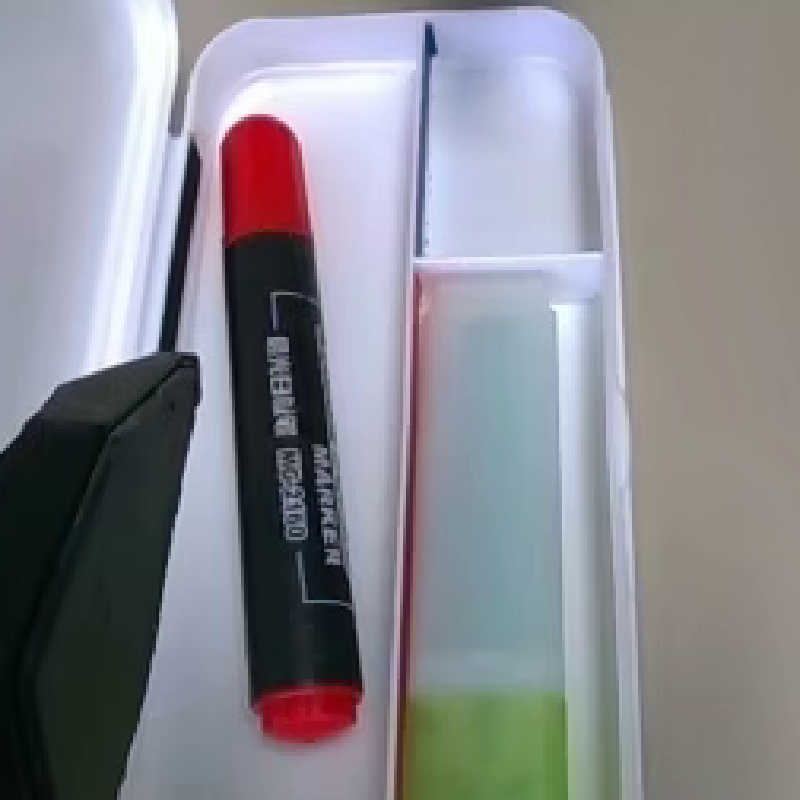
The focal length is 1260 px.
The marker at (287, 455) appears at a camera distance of 21.6 centimetres.
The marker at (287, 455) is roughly 1.7 centimetres across.
